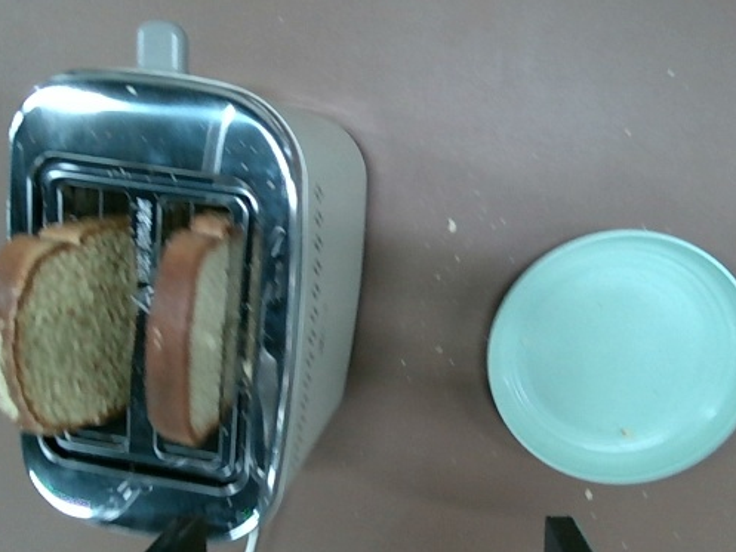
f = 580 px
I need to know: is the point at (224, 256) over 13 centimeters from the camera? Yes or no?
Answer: Yes
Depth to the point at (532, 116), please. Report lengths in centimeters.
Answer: Approximately 41.7 centimeters
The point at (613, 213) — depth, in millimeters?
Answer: Approximately 418 millimeters
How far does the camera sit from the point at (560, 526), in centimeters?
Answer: Approximately 13.4 centimeters
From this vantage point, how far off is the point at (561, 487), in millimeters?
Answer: Approximately 462 millimeters
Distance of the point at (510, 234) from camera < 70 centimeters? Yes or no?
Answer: Yes
